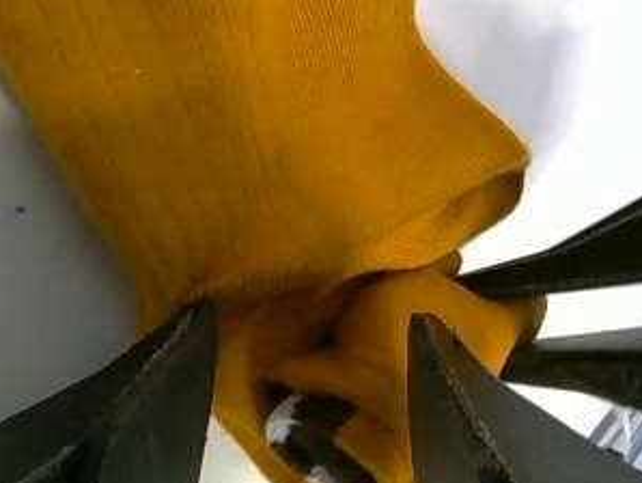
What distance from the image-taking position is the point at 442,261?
0.195m

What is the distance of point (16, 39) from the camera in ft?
0.353

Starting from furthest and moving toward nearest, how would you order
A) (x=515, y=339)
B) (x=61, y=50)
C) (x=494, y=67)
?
(x=494, y=67) > (x=515, y=339) > (x=61, y=50)

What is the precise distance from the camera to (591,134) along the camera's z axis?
302 millimetres

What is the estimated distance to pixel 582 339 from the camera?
0.625ft

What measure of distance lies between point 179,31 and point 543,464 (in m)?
0.082

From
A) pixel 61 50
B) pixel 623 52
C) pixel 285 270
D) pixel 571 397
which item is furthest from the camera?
pixel 571 397

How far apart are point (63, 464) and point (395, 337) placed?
9.7cm

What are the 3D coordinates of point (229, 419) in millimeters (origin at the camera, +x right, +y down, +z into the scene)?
(-17, 34, 163)

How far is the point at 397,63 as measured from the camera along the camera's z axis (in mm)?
165

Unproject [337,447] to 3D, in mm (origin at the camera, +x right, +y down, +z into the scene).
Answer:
(3, 37, 152)

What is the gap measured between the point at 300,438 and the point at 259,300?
2.6 centimetres

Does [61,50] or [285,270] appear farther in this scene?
[285,270]

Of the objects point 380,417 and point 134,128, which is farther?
point 380,417

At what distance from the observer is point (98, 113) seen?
4.72 inches

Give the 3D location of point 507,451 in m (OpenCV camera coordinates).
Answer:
(0.019, 0.021, 0.085)

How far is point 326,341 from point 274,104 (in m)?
0.053

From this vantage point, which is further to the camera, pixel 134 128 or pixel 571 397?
pixel 571 397

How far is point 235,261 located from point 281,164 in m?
0.019

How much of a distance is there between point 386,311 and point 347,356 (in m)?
0.016

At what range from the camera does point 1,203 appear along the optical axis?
115 millimetres

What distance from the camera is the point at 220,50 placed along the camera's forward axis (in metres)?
0.132

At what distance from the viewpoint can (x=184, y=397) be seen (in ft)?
0.408
